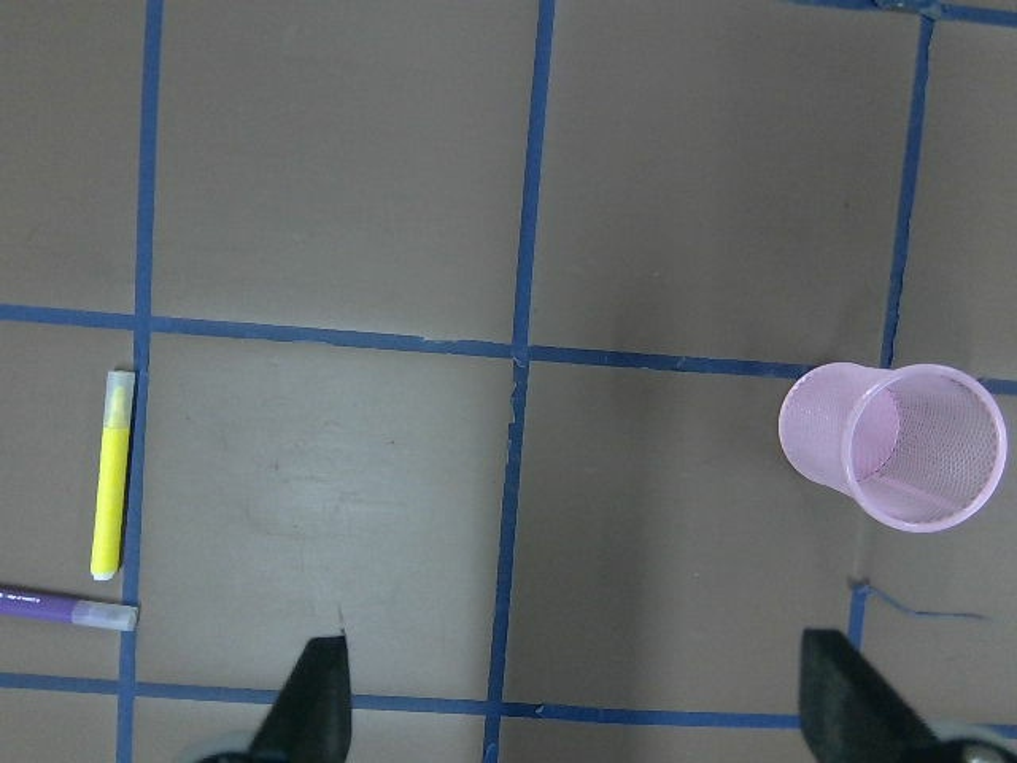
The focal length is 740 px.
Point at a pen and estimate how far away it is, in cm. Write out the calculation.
Pixel: (115, 452)
Edges: (104, 580), (120, 372)
Size in the image = √((120 - 104)² + (580 - 372)²) = 209 px
Physical size ≈ 13.4 cm
Distance = focal length × physical size / size in the image = 740 × 13.4 / 209 = 47.4 cm
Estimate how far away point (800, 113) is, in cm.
46.9
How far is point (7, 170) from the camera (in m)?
0.45
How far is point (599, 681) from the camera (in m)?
0.49
